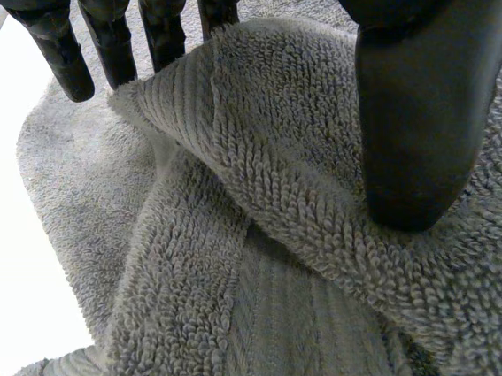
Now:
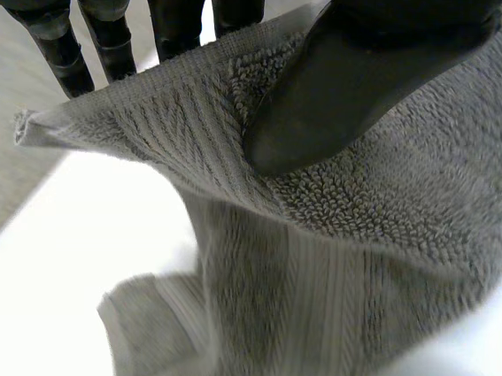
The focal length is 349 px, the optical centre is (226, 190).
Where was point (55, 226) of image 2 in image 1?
out of view
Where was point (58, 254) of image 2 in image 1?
out of view
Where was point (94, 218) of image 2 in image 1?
out of view
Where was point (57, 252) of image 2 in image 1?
out of view
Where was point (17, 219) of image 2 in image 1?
out of view
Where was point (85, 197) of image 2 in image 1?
out of view
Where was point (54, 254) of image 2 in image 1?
out of view
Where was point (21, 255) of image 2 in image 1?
out of view
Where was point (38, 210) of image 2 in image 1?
out of view
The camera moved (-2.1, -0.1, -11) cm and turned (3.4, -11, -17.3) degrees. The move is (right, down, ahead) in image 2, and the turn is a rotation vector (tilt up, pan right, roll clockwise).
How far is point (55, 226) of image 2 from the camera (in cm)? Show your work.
In image 1: out of view, so can't triangulate
Depth by eye ≈ 52.6 cm
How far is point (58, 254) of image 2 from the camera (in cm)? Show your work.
In image 1: out of view, so can't triangulate
Depth by eye ≈ 46.8 cm
